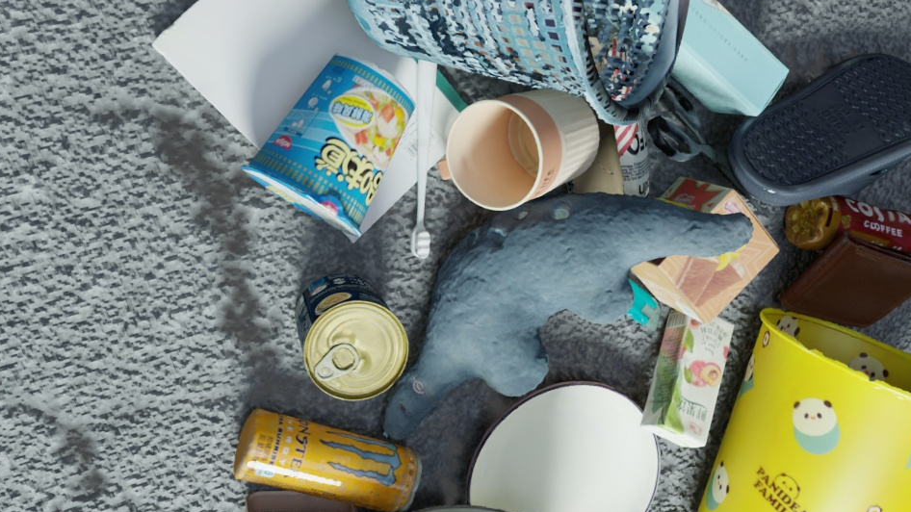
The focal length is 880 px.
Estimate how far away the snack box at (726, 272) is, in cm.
78.5
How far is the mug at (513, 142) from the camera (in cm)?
70.1
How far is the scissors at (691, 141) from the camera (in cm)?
79.2
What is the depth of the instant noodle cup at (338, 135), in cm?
65.2
